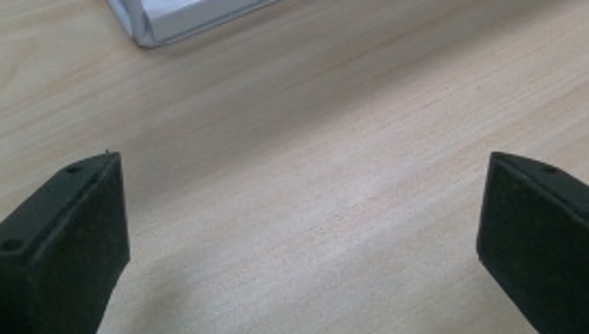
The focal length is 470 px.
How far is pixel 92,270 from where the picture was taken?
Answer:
roughly 78 millimeters
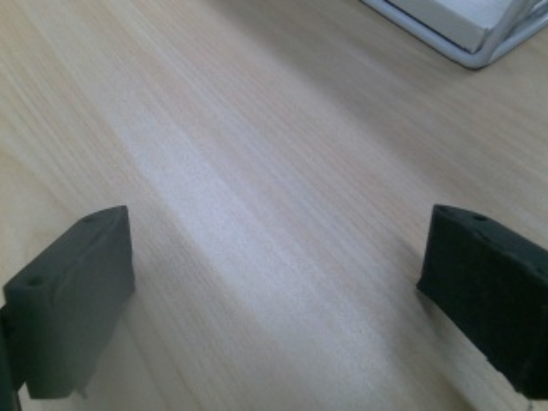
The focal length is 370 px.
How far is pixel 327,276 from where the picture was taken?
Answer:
roughly 103 millimeters
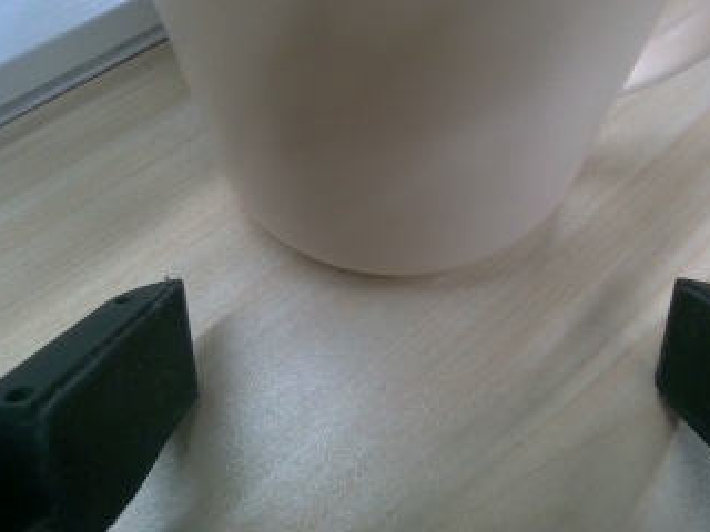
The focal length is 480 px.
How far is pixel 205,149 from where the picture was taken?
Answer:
roughly 124 millimeters
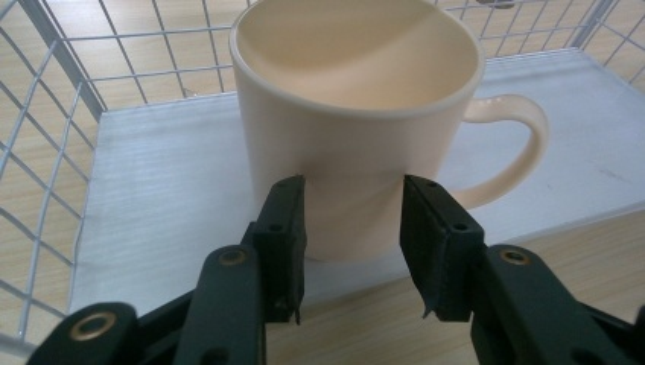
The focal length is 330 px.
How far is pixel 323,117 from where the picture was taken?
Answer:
roughly 79 millimeters
